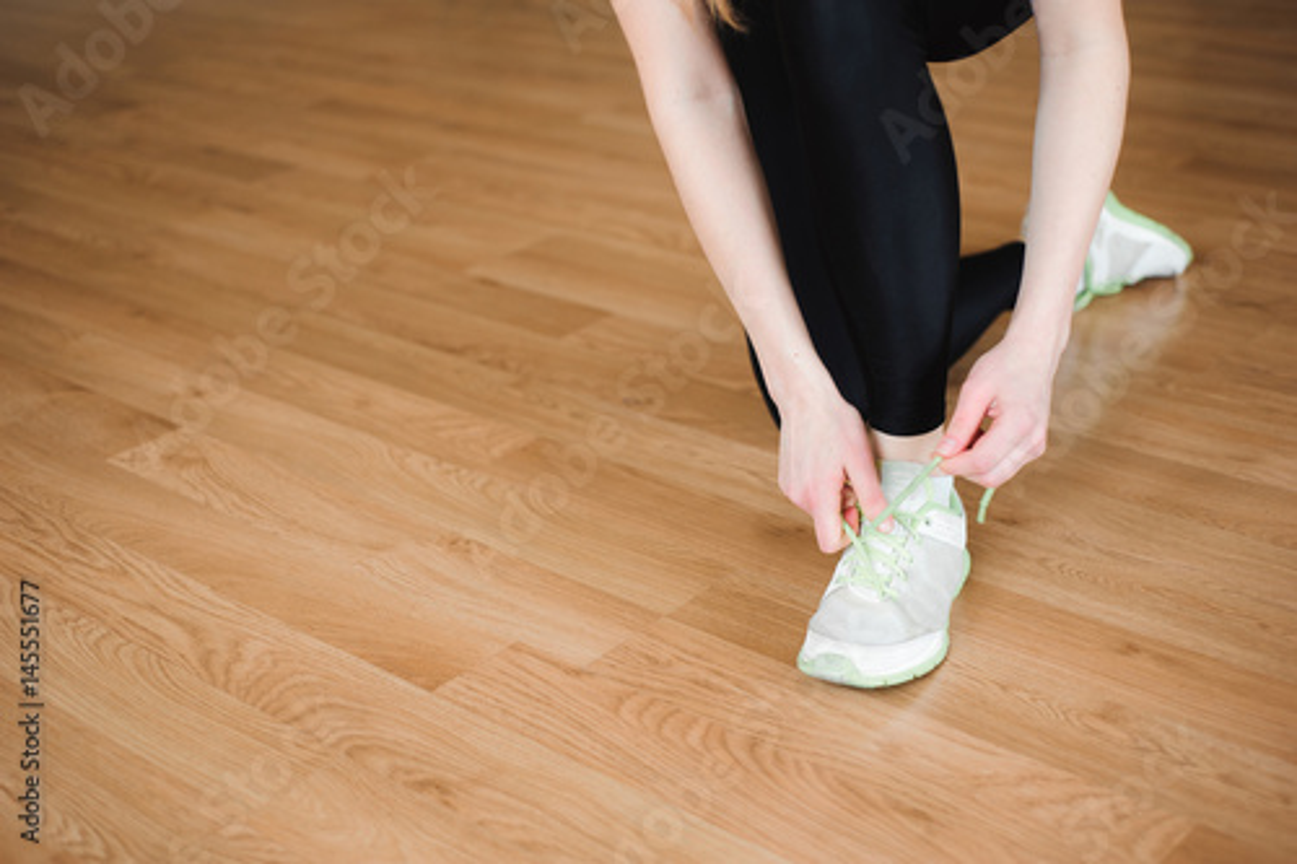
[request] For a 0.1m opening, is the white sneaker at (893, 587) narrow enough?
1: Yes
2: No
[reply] 1
